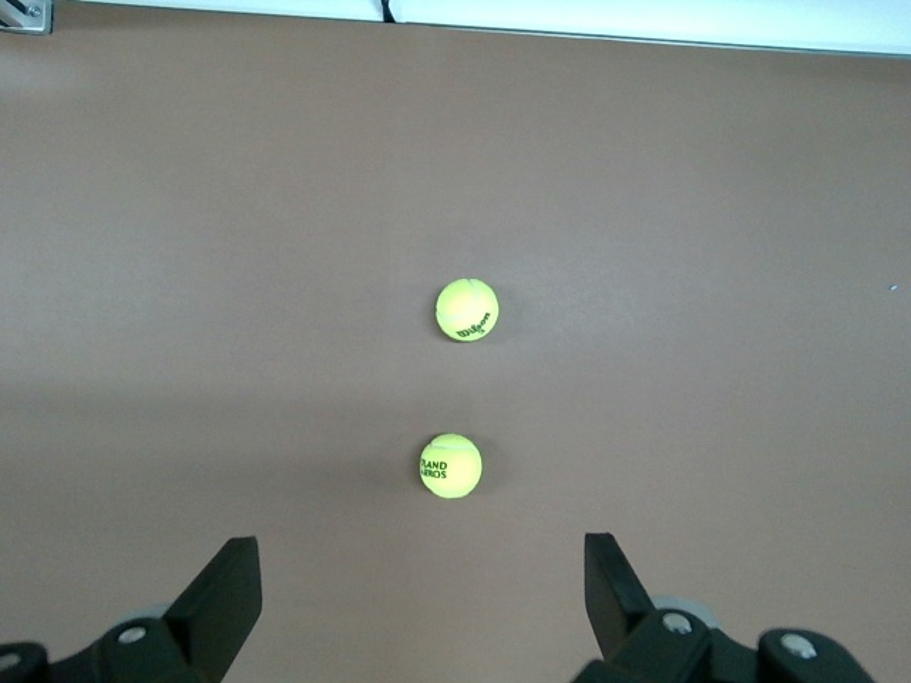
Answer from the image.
From the end effector fingertips to the tennis ball at pixel (450, 458) it is 42 centimeters.
